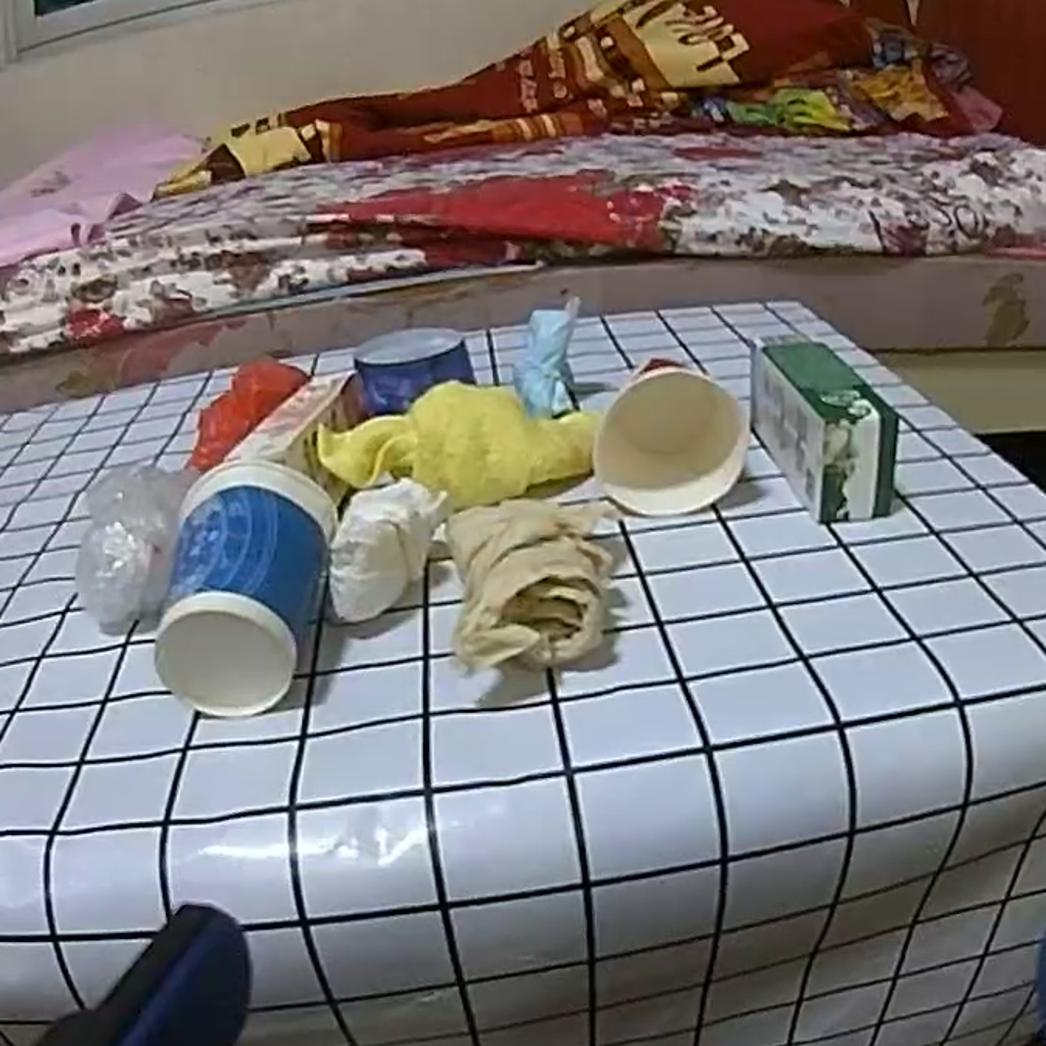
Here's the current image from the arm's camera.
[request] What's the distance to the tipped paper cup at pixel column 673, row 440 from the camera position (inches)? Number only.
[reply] 17.2
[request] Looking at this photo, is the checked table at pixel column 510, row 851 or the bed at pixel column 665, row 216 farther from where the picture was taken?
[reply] bed
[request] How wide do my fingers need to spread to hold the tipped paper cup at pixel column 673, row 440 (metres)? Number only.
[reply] 0.070
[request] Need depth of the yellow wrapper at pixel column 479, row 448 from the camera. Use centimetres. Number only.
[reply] 44.4
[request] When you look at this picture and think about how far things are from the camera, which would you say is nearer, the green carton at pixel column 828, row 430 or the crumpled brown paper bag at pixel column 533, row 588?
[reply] crumpled brown paper bag
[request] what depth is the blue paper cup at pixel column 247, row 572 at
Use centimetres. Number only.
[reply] 31.9
